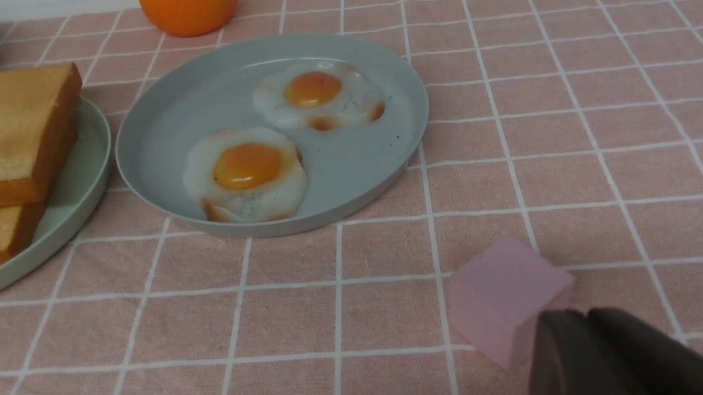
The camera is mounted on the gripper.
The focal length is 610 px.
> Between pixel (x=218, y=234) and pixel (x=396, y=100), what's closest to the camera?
pixel (x=218, y=234)
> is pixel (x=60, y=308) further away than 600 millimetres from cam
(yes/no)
no
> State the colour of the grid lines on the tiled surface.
The grid lines are white.
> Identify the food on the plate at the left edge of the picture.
It looks like thick slices of toasted bread.
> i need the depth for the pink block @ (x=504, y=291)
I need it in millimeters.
~238 millimetres
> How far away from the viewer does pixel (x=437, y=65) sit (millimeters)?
~420 millimetres
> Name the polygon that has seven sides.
A heptagon.
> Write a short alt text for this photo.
Two fried eggs on a round grey plate, with toast to the left and a pink block nearby on a tiled surface.
